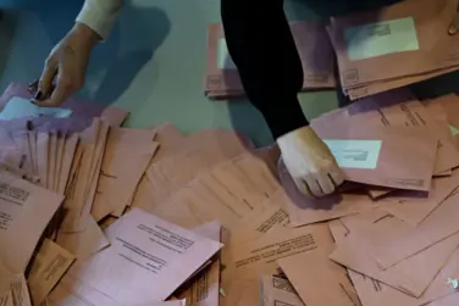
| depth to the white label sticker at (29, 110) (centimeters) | 164 |
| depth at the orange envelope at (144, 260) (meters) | 1.39 |
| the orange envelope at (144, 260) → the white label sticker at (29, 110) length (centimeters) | 40 |
